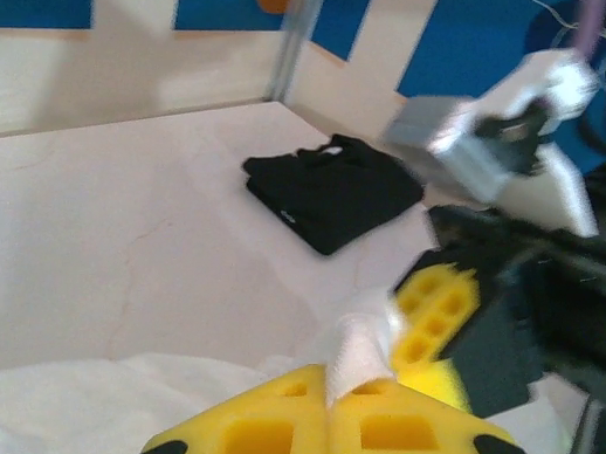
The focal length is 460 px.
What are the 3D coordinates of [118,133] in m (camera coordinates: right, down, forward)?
(-0.260, -0.131, 0.657)

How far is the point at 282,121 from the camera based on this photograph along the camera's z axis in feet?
2.803

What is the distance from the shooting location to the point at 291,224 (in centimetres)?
60.4

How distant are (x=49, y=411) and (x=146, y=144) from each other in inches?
16.22

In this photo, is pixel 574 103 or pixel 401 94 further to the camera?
pixel 401 94

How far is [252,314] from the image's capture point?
1.573 feet

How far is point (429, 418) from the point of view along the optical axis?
0.227 ft

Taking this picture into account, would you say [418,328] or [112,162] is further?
[112,162]

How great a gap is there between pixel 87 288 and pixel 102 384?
0.396ft

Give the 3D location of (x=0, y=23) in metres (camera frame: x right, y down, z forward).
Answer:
(-0.334, -0.225, 0.515)

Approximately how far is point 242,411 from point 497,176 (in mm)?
127

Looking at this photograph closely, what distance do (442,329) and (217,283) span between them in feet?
1.151

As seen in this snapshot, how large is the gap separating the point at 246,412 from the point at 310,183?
562 millimetres

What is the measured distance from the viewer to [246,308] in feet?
1.582

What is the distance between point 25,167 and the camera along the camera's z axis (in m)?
0.544

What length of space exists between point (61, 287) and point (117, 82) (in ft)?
1.169

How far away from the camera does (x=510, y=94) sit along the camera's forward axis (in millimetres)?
153

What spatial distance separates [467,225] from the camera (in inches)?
8.25

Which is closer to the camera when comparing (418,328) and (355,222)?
(418,328)

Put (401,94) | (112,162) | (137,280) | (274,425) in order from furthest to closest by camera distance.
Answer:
(401,94) > (112,162) > (137,280) > (274,425)

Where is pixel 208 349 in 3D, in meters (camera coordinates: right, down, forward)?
(-0.087, 0.113, 0.430)

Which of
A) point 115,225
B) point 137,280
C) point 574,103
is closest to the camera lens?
point 574,103

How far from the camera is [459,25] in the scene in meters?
0.700
